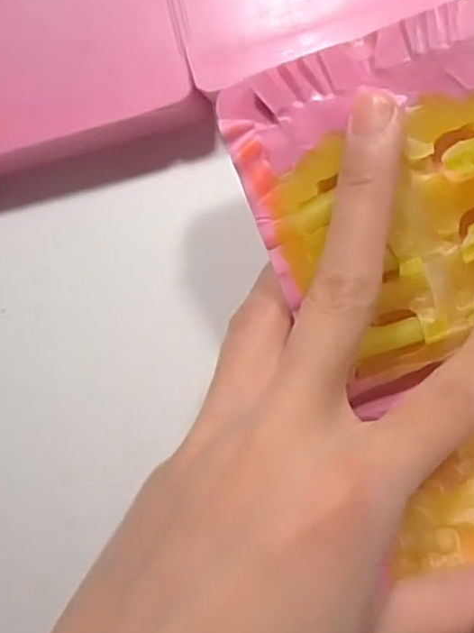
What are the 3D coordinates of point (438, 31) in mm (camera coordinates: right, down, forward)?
(49, -70, 152)

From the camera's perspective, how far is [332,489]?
139 millimetres

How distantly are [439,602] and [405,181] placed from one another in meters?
0.101

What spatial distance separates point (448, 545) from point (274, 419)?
65mm

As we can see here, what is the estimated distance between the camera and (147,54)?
0.199 m

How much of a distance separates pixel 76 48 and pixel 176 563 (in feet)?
0.487

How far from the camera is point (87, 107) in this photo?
0.679 feet

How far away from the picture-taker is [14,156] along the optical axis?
21.8cm

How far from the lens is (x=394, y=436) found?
14.9 cm

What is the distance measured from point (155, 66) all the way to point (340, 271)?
9.1 cm

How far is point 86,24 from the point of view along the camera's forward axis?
0.203 metres

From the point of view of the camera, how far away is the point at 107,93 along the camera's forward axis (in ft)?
0.670

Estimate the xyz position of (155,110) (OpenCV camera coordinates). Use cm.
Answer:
(-2.3, -6.2, 20.1)

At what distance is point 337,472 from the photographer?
140 millimetres

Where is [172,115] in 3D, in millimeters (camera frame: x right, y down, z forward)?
(-18, -60, 200)

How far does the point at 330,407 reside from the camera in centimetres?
15.5
